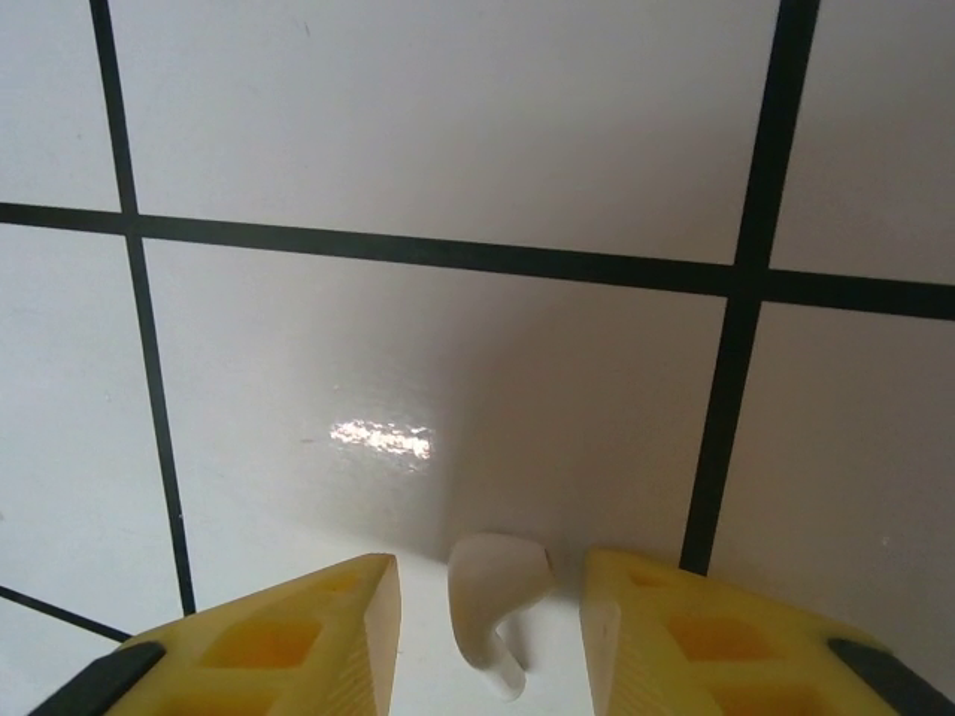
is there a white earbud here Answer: yes
